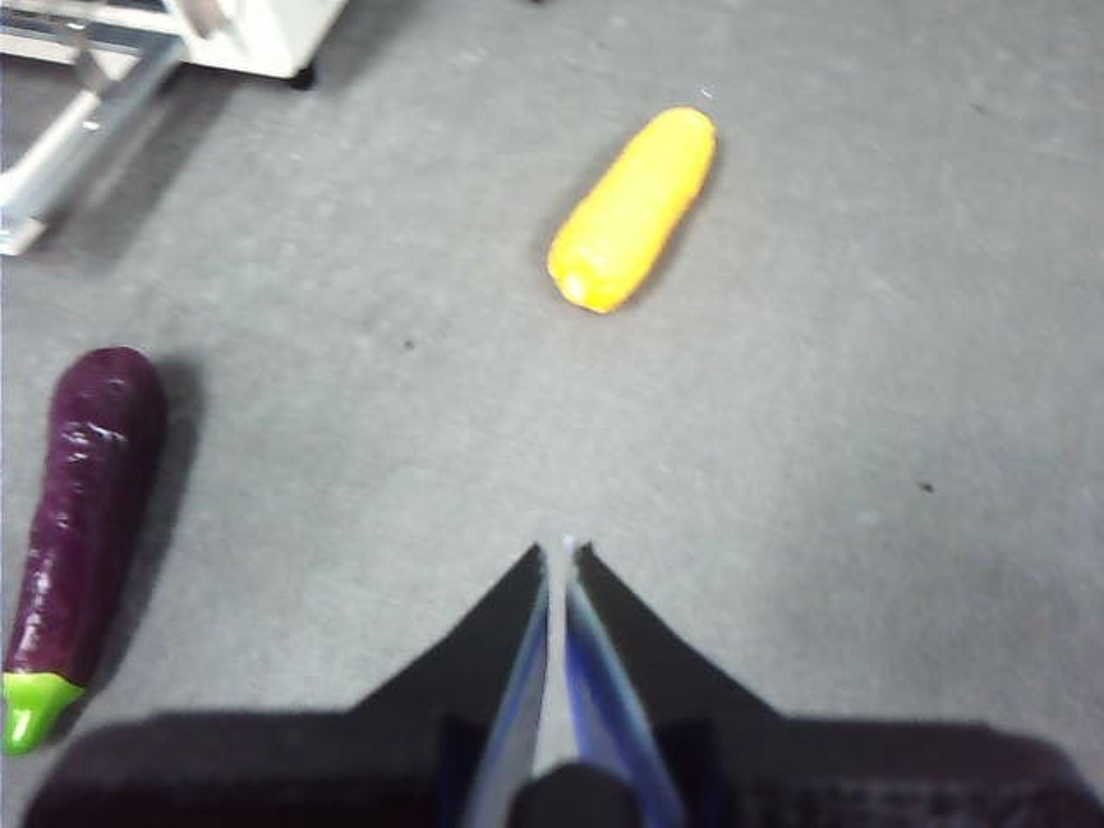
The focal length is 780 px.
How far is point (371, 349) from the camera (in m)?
0.38
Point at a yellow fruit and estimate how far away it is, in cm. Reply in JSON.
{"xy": [608, 245], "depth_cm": 35.5}
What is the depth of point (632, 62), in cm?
46.5
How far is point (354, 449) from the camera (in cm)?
35.6
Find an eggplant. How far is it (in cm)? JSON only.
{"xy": [106, 439], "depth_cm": 31.8}
